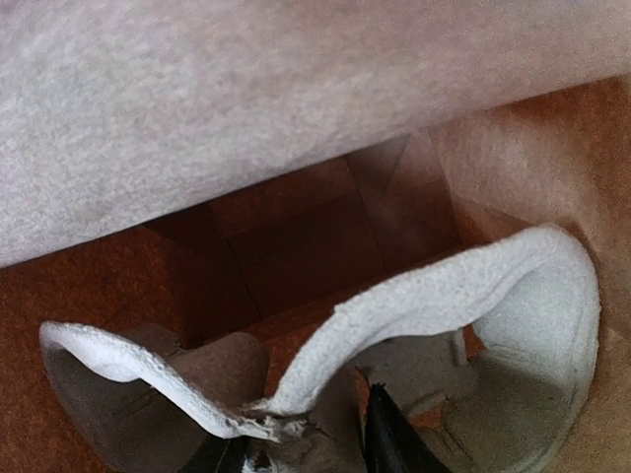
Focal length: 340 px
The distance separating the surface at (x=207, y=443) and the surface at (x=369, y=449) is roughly 0.044m.
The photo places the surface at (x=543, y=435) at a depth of 0.088m.
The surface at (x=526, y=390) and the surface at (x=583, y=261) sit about 0.059m from each other.
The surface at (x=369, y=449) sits 0.080m from the camera.
